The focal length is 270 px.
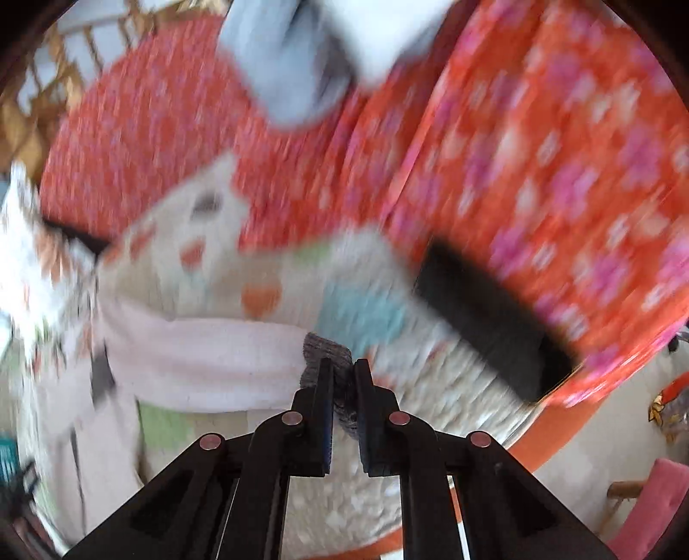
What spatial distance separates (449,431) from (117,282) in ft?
1.976

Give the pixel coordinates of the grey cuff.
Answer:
(327,351)

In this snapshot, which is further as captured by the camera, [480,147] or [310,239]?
[310,239]

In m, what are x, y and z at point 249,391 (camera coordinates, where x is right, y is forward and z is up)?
(-0.099, 0.263, -0.103)

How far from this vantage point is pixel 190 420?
253 mm

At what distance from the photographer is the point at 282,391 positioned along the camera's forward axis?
0.254 metres

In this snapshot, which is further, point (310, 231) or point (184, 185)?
point (184, 185)

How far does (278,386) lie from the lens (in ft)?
0.848

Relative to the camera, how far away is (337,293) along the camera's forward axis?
0.298 metres

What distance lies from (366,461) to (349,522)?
0.605 feet

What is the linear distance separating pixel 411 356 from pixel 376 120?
9.90 inches

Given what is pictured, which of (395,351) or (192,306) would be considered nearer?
(395,351)

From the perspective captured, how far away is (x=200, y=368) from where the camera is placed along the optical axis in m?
0.289

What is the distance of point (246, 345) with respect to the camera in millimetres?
294

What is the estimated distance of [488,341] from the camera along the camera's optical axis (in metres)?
0.201

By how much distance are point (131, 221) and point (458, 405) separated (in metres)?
0.767

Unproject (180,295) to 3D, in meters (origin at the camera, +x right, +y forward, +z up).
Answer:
(-0.245, 0.355, 0.001)

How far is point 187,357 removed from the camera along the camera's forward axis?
0.990 ft
